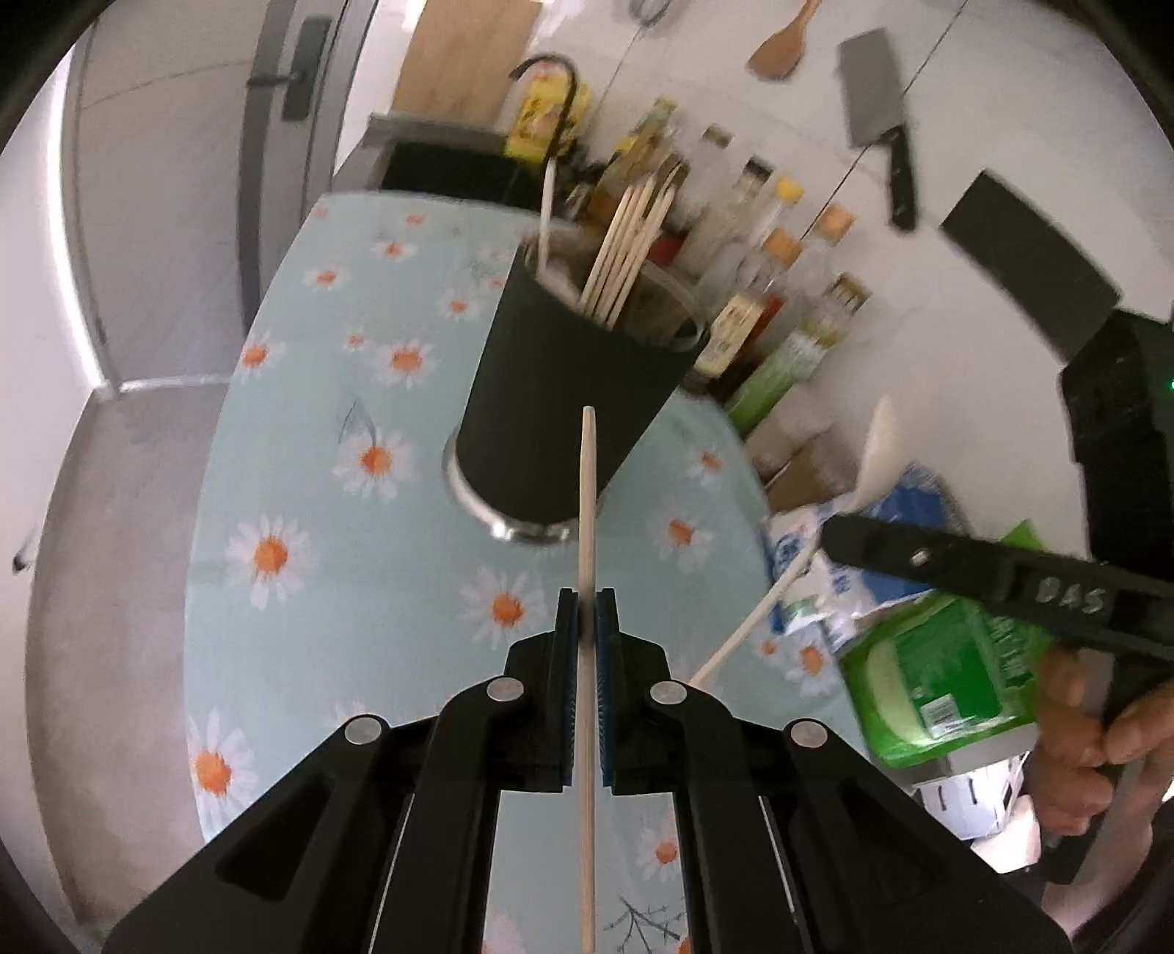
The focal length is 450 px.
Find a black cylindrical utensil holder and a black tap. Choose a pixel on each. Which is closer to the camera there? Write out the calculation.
Black cylindrical utensil holder: at (548, 362), depth ~ 19.9 cm
Black tap: at (556, 140), depth ~ 77.7 cm
Comparison: 19.9 < 77.7
Closer: black cylindrical utensil holder
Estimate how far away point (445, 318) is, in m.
0.398
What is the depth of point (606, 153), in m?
0.804
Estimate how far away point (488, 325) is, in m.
0.414
